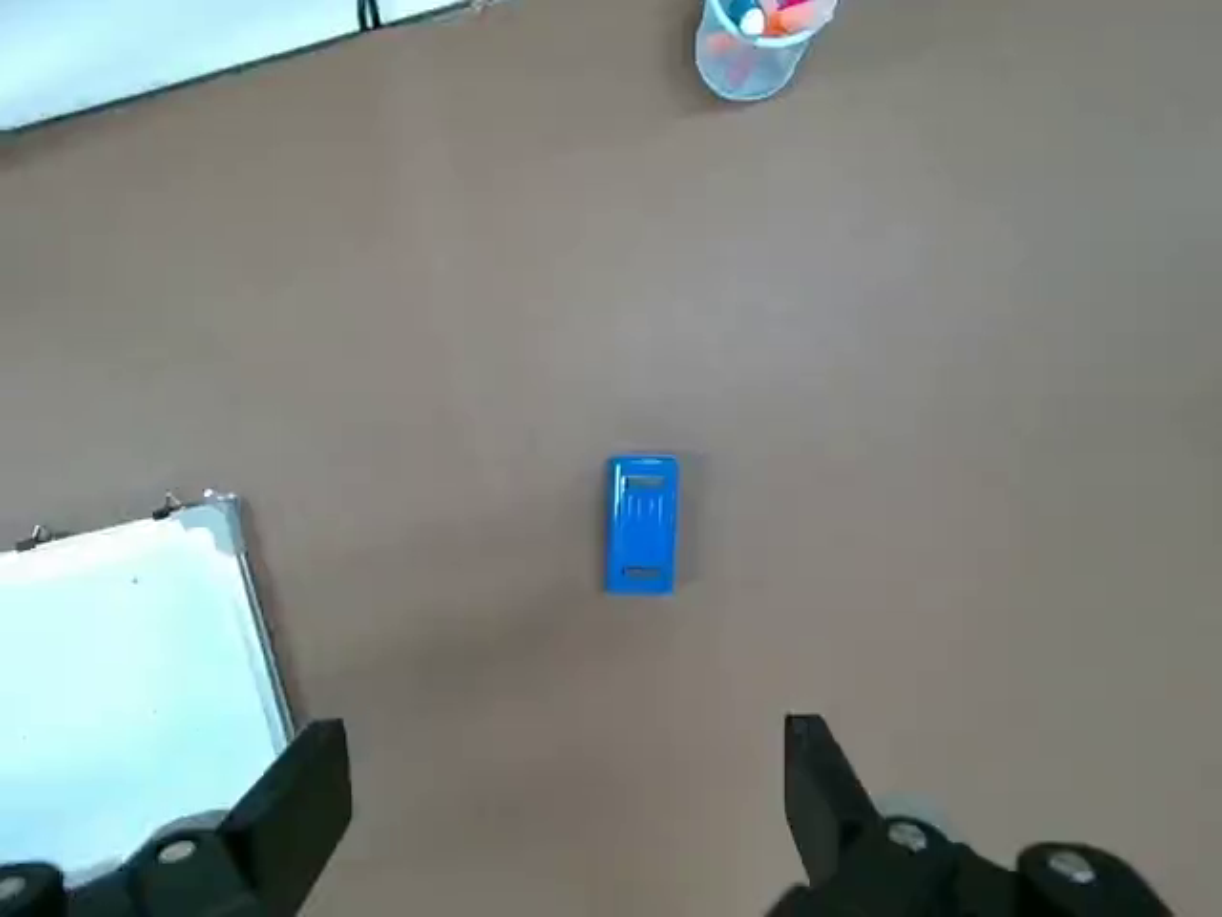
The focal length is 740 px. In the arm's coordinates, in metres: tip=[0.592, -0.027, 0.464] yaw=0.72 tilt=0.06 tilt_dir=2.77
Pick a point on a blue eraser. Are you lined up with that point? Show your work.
Blue eraser: at (642, 482)
Spot straight below the gripper: (620, 498)
Gap right in the image ≈ 0.018 m
Gap up in the image ≈ 0.012 m
Image right, in the arm's axes = (cos(yaw), sin(yaw)) = (cos(0.72), sin(0.72)) = (0.752, 0.659)
Image up, in the arm's axes = (-sin(yaw), cos(yaw)) = (-0.659, 0.752)
Move = gap right × image right + gap up × image up = 0.018 × (0.752, 0.659) + 0.012 × (-0.659, 0.752) = (0.006, 0.021) m
New position = tip + move = (0.592, -0.027) + (0.006, 0.021) = (0.598, -0.006) m
Distance to move = √(0.006² + 0.021²) = 0.022 m
Lined up (within 0.02 m)? 0.022 ≥ 0.02, so no
